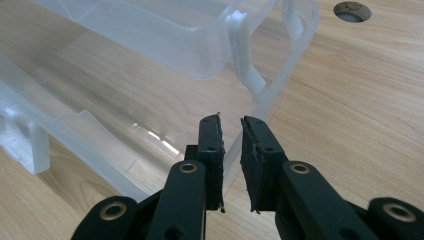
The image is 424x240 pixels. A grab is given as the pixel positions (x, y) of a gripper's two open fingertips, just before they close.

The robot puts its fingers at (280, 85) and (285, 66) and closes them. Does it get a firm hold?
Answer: No

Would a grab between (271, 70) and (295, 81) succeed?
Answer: Yes

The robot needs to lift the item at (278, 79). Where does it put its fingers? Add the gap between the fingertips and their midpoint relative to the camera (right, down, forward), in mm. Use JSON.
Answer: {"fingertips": [[271, 68], [297, 79]], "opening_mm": 33, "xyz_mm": [87, -55, 260]}

